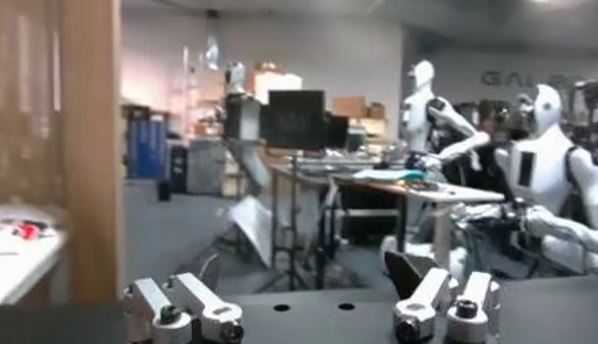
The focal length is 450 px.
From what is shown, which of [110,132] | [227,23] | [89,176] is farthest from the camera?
[227,23]

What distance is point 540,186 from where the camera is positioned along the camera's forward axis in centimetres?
198.8

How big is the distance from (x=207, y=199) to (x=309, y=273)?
3427mm

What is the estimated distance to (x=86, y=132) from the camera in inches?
44.78

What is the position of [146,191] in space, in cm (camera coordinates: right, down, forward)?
(-219.7, 26.9, 634.4)

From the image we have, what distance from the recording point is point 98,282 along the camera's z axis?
1100 mm

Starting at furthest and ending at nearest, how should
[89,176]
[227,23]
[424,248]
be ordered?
[227,23] → [424,248] → [89,176]

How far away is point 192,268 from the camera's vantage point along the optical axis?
322.8 cm

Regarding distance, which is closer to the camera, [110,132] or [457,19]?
[110,132]

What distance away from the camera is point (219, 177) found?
6.245 m

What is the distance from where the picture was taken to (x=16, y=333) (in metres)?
0.528

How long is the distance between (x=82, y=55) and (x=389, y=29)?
699.1cm

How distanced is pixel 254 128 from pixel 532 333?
2.666 meters

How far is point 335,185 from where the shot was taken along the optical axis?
237.4cm

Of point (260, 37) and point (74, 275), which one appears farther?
point (260, 37)

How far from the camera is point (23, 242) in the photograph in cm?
89.1

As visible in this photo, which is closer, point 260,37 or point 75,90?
point 75,90

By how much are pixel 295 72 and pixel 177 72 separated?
193.4 cm

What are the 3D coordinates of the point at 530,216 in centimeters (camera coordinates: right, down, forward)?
(87.6, 16.8, 171.2)

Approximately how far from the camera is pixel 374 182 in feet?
7.000

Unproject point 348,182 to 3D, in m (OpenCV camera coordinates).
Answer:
(0.252, 0.054, 2.312)

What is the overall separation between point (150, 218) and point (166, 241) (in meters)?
0.955

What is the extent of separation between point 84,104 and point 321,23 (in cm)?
665.8
